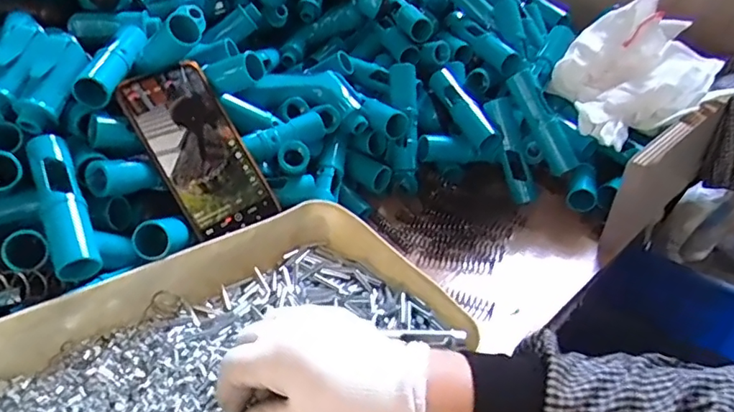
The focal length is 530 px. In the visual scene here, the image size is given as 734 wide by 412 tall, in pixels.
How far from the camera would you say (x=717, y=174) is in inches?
27.96

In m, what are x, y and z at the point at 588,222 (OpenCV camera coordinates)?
(0.246, 0.018, 0.593)

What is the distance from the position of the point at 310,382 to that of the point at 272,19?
523 mm

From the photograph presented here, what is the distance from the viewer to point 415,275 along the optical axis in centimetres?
44.6

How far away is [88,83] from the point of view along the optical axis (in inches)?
17.41

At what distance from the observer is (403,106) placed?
600 mm

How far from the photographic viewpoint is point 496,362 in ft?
1.093

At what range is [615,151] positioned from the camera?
0.586m

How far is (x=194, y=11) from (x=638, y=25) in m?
0.497

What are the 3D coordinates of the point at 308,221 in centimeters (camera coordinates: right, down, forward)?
(-5.6, 1.5, 51.5)

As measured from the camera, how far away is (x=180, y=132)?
46.1 centimetres

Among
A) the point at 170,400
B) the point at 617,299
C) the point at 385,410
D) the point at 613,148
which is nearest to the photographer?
the point at 385,410

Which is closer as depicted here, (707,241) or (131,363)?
(131,363)

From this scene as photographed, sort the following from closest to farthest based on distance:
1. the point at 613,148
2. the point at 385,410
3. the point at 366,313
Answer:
the point at 385,410
the point at 366,313
the point at 613,148

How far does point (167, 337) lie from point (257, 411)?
0.423ft

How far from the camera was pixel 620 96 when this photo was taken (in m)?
0.592

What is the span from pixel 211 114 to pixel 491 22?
0.402m

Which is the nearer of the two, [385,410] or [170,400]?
[385,410]

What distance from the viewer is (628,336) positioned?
0.818m

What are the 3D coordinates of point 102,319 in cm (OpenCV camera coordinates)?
(-19.9, 8.5, 40.2)

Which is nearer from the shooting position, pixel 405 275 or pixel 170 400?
pixel 170 400

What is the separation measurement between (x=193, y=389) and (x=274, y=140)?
238mm

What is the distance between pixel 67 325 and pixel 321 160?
0.940ft
